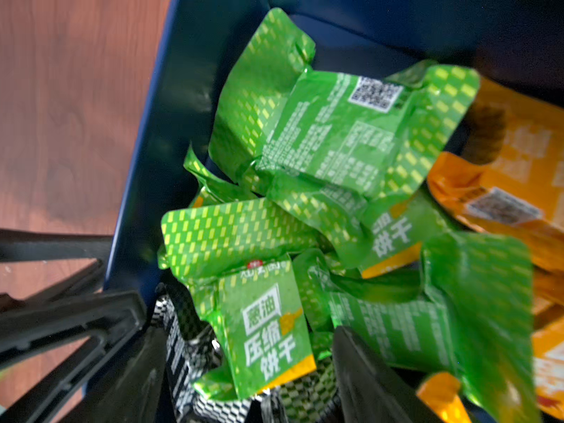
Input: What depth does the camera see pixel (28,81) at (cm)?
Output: approximately 12.6 centimeters
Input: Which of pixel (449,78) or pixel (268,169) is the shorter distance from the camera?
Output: pixel (449,78)
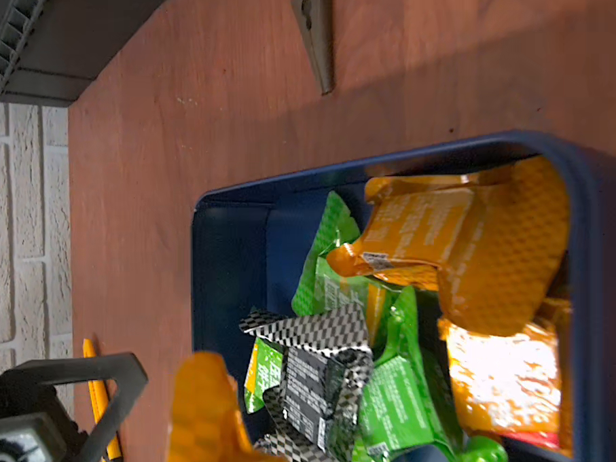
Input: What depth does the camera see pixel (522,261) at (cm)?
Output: approximately 15.5 centimeters
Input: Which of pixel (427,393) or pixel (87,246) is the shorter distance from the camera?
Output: pixel (427,393)
